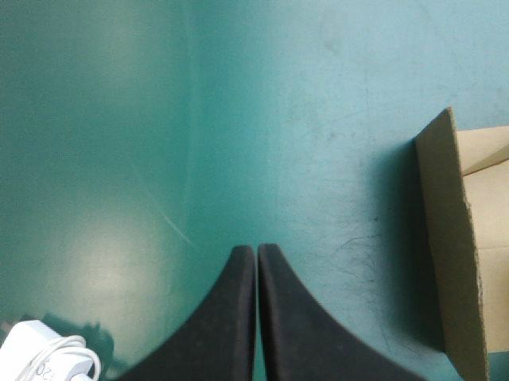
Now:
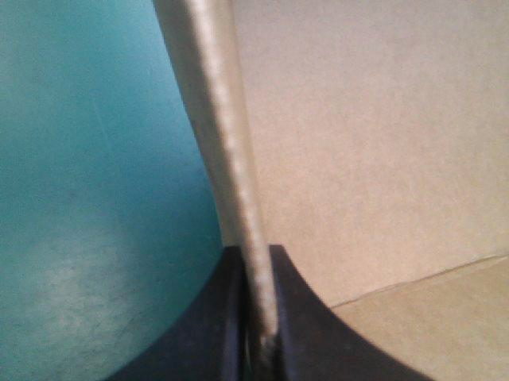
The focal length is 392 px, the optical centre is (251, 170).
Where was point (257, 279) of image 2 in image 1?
moved
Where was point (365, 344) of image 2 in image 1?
on the gripper
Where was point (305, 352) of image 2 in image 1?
on the gripper
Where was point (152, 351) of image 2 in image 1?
on the gripper
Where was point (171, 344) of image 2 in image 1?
on the gripper
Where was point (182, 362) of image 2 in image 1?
on the gripper
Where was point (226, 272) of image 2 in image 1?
on the gripper
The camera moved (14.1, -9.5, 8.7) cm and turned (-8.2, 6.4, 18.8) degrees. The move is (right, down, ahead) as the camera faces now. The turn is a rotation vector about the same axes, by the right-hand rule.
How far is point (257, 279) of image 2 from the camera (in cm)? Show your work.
In image 1: it moved, so can't triangulate
Depth ~ 9.4 cm
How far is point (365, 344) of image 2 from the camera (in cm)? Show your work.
In image 1: it moves with the camera, so can't triangulate
Depth ~ 6.8 cm
